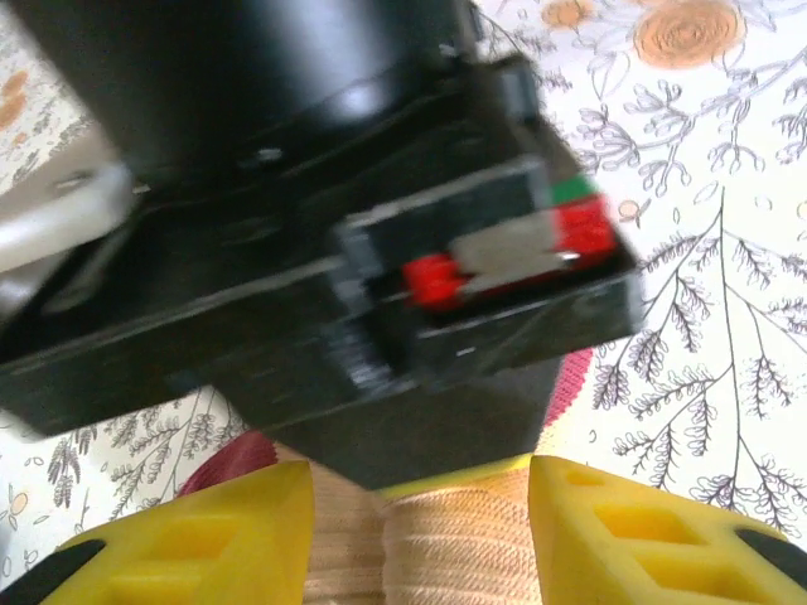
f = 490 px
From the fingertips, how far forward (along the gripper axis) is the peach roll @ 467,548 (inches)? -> Still 0.4 inches.
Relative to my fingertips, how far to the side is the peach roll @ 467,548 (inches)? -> 0.5 inches to the right.
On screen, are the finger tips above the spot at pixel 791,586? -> Yes.
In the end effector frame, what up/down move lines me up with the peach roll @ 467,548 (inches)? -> Move 1.3 inches down.
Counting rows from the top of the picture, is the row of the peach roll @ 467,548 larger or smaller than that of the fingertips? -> The row number is larger for the peach roll @ 467,548.
